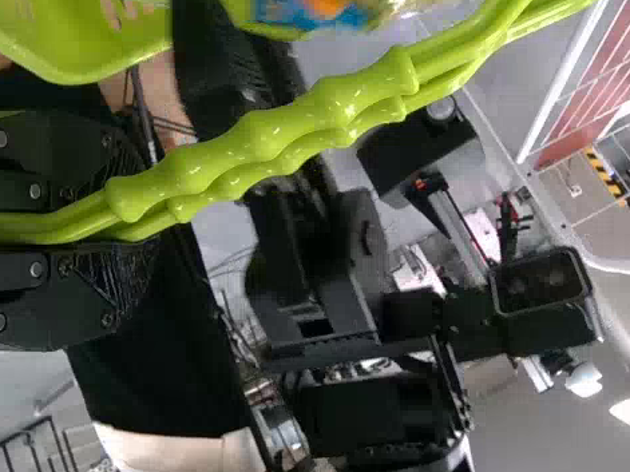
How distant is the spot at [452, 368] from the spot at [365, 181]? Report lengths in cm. 303.1 cm
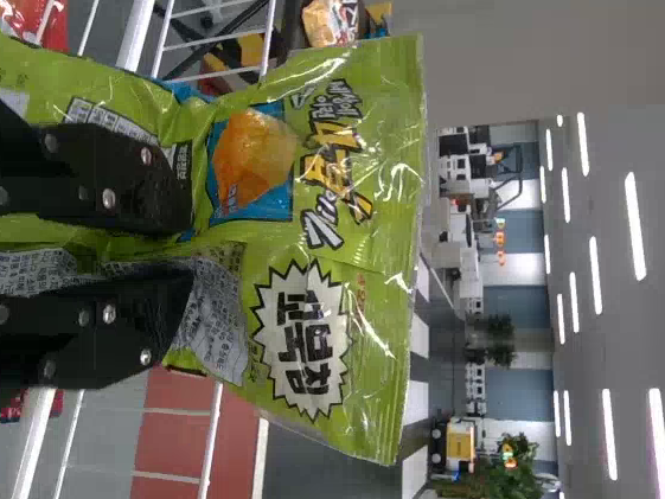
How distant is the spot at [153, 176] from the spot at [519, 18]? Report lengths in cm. 180.1 cm
